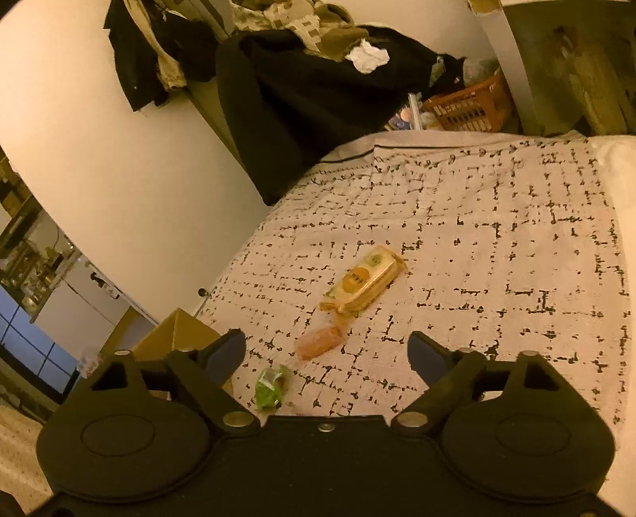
Check whether the distance from the camera to the point at (119, 311) exceeds 100 centimetres.
a) No b) Yes
b
Find the depth of the point at (349, 236).
a) 55 centimetres b) 39 centimetres c) 27 centimetres
b
The point at (122, 112) or the point at (369, 199): which one is nearer the camera?
a) the point at (122, 112) b) the point at (369, 199)
b
Find the distance between the point at (119, 311) and the point at (142, 137).
a) 47 centimetres b) 158 centimetres c) 106 centimetres d) 71 centimetres
b
Please report the distance between the lens and the point at (184, 124).
a) 228 centimetres b) 414 centimetres c) 750 centimetres d) 126 centimetres
d
what depth is the point at (142, 137) at
a) 41 centimetres b) 67 centimetres c) 111 centimetres
c
Say how far the point at (184, 124) is from the point at (162, 351).
a) 130 centimetres b) 60 centimetres c) 12 centimetres d) 27 centimetres
a
